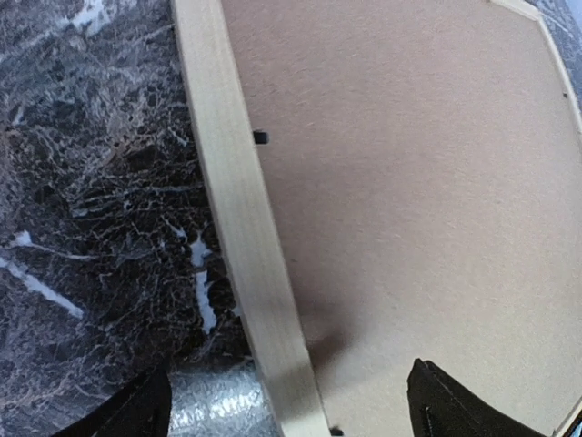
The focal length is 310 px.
Looking through the camera, the surface at [285, 87] is about 131 millimetres away.
The depth of the surface at [191, 147] is 122 millimetres.
The estimated depth of the surface at [136, 382] from the camera is 76 millimetres.
